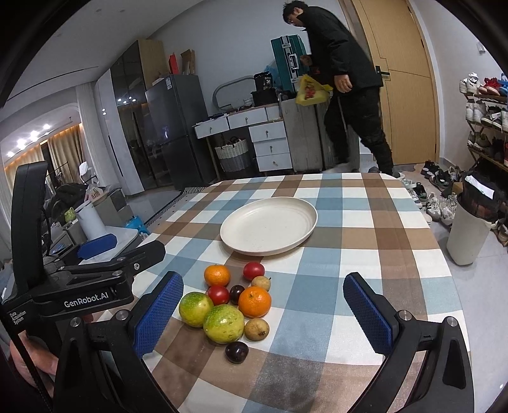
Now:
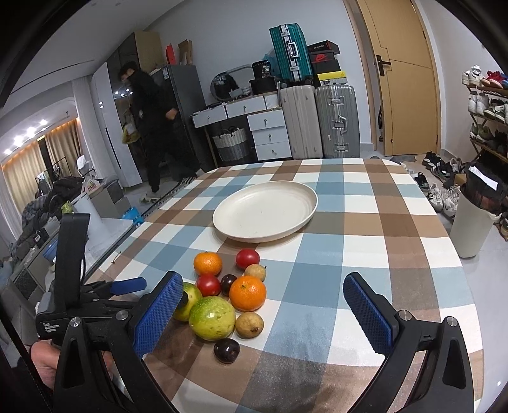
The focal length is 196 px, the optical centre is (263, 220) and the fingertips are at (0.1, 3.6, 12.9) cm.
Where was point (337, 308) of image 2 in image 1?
[334, 314]
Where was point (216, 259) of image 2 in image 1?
[225, 271]
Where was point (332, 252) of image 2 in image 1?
[330, 265]
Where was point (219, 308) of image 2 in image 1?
[231, 315]
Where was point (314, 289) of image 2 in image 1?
[314, 298]
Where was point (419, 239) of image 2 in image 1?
[411, 251]
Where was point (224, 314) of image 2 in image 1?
[235, 320]
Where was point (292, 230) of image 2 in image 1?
[294, 244]
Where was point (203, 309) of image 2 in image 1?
[216, 316]
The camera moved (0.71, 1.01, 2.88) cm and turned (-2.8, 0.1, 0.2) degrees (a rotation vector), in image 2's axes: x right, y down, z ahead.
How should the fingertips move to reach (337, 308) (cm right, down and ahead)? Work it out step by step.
Match in image 1: (334, 314)
Lens distortion: too large to triangulate
Depth ≈ 19.1 cm
Right of the camera ≈ 8.2 cm
Down from the camera ≈ 9.8 cm
From the fingertips = (right, down, depth) - fingertips = (8.2, 9.8, 19.1) - (0.1, 3.6, 12.9) = (8.1, 6.2, 6.2) cm
Between the fingers? no
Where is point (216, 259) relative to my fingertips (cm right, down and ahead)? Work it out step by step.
Match in image 1: (225, 271)
Lens distortion: small
With the camera's turn undone = (225, 271) rotated by (2.8, -0.1, -0.2) degrees = (225, 261)
Disparity in x = 225 - 216 = 9 px, too small to triangulate
Depth ≈ 26.0 cm
Right of the camera ≈ -6.5 cm
Down from the camera ≈ 5.4 cm
From the fingertips = (right, down, depth) - fingertips = (-6.5, 5.4, 26.0) - (0.1, 3.6, 12.9) = (-6.6, 1.8, 13.1) cm
Between the fingers? no
